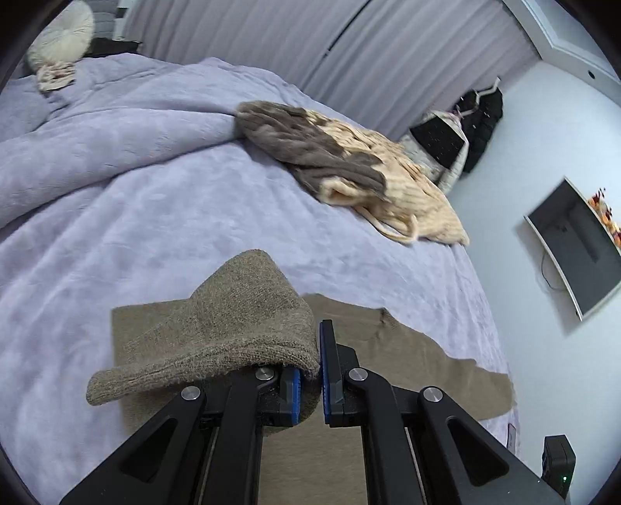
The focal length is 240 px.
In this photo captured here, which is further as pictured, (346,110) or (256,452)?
(346,110)

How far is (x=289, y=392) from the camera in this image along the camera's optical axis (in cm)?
6.9

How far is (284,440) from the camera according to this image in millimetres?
191

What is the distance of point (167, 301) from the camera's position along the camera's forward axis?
0.716 feet

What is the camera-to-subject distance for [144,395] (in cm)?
9.3

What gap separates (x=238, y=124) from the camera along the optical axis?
17.09 inches

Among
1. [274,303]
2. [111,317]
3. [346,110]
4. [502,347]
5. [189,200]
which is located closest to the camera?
[274,303]

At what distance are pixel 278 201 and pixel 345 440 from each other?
0.379 m

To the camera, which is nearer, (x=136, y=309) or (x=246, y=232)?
(x=136, y=309)

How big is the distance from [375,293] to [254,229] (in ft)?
0.711

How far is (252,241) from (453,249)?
0.683 m

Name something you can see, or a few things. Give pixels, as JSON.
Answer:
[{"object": "wall screen", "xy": [578, 244]}, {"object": "round cream cushion", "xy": [62, 35]}]

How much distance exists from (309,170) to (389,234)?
0.225 metres

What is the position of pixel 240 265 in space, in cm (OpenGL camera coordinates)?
(-4.2, 0.0, -13.6)

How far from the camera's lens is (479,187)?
1416 mm

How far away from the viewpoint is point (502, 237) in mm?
1194

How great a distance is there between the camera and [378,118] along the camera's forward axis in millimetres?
1450

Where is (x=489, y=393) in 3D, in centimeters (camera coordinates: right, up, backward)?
(40.4, -29.5, -37.8)
